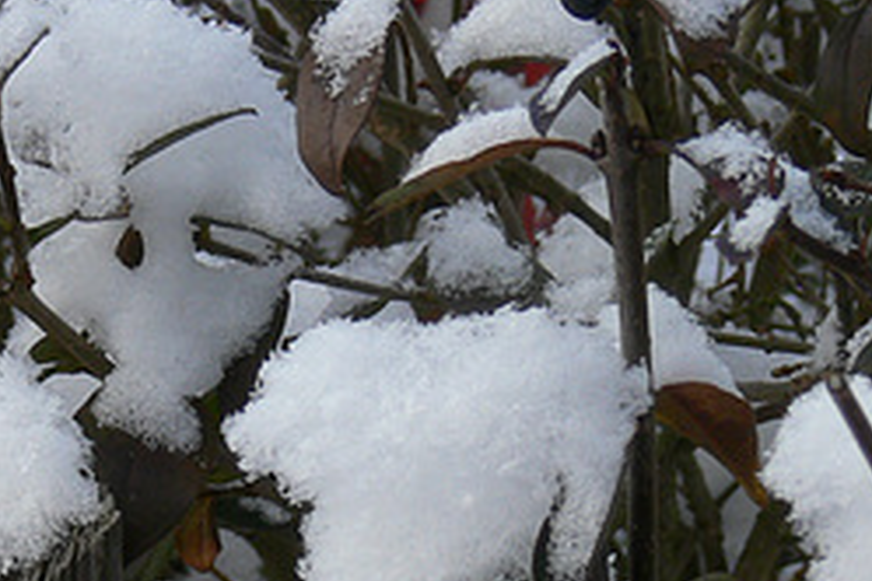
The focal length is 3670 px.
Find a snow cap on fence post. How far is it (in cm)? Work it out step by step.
Pixel: (436, 470)
Endpoints: (306, 554), (618, 355)
Span in pixels = √((618 - 306)² + (554 - 355)²) = 370 px
Actual span ≈ 7.3 cm
Depth = focal length × actual span / span in pixels = 3670 × 7.3 / 370 = 72.4 cm
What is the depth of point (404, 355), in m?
0.73
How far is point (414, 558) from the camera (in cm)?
71.9
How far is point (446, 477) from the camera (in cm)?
71.6
